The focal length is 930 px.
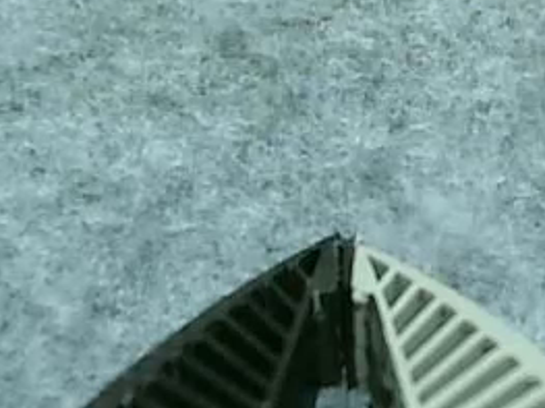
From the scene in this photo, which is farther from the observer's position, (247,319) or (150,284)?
(150,284)

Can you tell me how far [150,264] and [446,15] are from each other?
0.055 metres

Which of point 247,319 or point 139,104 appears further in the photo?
point 139,104

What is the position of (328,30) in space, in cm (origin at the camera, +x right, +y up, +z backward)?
(0.8, 2.5, -13.3)

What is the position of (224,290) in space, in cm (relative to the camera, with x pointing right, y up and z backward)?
(-0.7, -1.2, -13.6)

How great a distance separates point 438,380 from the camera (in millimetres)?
98

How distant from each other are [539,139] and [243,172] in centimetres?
4.3

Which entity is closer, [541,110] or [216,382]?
[216,382]

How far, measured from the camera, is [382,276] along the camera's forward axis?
0.390 feet

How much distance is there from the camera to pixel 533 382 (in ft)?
0.312

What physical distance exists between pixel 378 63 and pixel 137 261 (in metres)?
0.044

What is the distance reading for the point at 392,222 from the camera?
0.132 m

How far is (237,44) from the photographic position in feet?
0.442

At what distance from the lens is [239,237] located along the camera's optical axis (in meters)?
0.135

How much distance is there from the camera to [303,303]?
0.116 meters

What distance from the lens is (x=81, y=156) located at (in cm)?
13.7

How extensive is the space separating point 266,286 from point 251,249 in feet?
0.059

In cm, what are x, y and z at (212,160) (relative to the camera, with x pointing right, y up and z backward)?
(-0.8, 0.6, -13.5)

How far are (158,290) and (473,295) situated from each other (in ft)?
0.146

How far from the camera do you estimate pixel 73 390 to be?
13.8cm
